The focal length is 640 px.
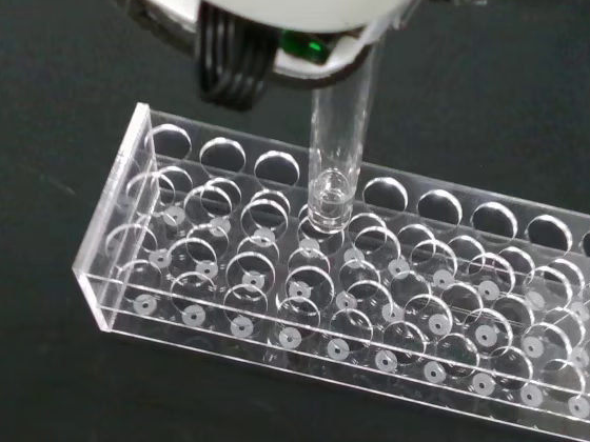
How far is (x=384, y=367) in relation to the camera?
307 mm

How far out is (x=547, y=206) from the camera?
358 mm

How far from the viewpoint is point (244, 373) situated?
1.007 feet

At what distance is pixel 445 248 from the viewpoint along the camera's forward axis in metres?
0.337

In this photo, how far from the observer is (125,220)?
0.288m

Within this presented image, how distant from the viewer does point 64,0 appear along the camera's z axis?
0.395 metres

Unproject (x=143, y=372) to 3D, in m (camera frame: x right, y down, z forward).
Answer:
(-0.071, 0.071, 0.302)

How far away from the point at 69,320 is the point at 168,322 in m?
0.047

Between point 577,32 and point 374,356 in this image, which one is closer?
point 374,356

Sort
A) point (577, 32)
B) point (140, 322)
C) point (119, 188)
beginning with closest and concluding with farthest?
point (119, 188)
point (140, 322)
point (577, 32)

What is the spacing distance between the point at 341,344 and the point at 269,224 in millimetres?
73

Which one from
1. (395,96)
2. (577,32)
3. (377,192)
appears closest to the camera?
(377,192)

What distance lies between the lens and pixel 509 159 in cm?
38.2

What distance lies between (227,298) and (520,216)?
0.546 feet

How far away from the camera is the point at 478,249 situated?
33.9 cm

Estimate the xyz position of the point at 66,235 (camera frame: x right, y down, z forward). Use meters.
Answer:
(-0.116, 0.007, 0.327)

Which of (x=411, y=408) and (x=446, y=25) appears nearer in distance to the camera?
(x=411, y=408)

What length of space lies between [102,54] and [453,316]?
248mm

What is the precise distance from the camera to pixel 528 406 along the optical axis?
31.1 cm

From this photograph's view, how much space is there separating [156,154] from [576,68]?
275 millimetres

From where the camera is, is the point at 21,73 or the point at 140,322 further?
the point at 21,73

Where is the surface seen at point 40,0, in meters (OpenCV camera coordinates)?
(-0.155, -0.134, 0.392)

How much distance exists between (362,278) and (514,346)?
0.081 metres
